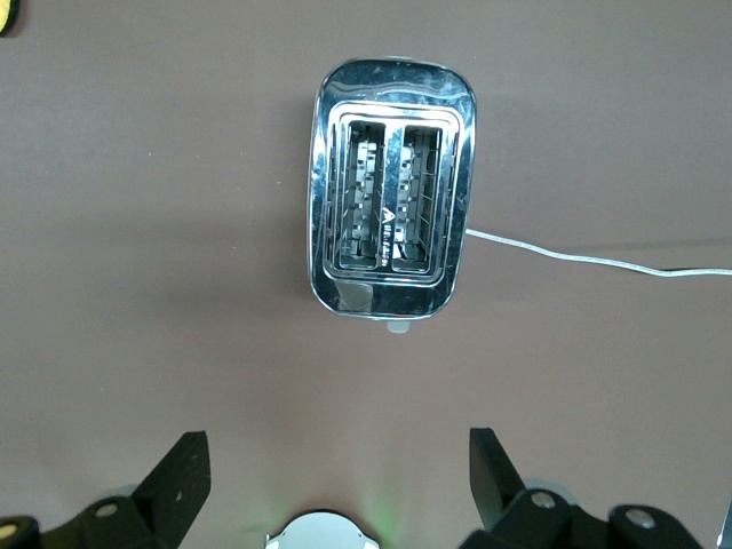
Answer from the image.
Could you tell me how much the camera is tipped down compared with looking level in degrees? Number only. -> 76
